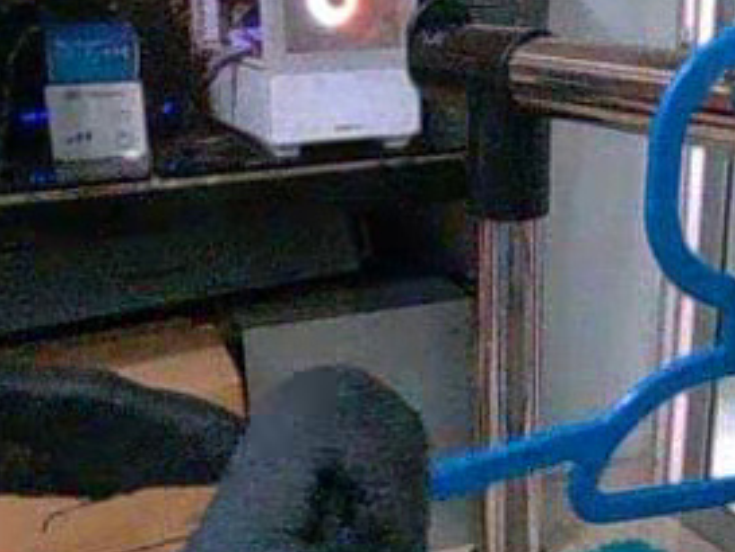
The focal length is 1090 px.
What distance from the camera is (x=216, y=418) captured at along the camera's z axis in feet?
0.778

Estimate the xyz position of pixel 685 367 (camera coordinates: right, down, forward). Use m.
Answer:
(0.071, 0.021, 0.238)

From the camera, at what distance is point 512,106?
12.77 inches

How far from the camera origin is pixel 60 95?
4.311ft

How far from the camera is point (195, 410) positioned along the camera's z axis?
237 mm

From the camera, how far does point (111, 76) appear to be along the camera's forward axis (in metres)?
1.322

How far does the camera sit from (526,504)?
0.373 meters

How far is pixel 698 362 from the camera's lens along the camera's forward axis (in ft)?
0.774

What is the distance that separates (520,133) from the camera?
0.328 m

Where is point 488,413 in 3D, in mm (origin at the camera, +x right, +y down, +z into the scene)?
(40, 46, 360)

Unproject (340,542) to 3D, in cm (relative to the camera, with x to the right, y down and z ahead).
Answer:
(-0.2, 1.8, 7.2)

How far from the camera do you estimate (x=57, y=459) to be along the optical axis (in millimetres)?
235
